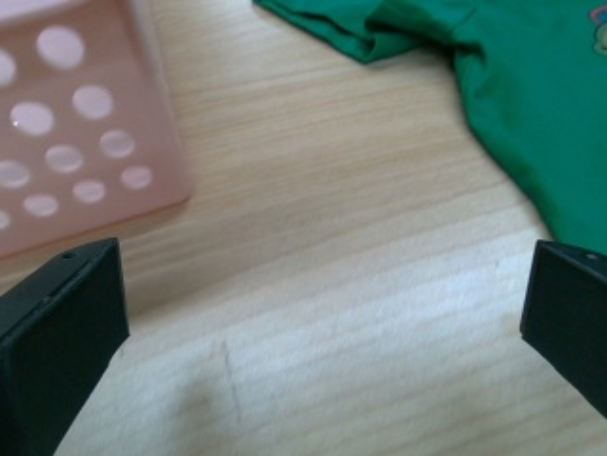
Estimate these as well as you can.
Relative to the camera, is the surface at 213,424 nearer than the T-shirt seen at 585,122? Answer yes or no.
yes

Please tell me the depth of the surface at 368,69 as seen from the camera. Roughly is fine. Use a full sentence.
The range from the camera to the surface at 368,69 is 0.19 m.

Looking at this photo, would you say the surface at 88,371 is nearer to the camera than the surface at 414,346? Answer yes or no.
yes

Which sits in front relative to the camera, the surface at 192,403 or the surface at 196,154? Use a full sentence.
Comparing the surface at 192,403 with the surface at 196,154, the nearer to the camera is the surface at 192,403.

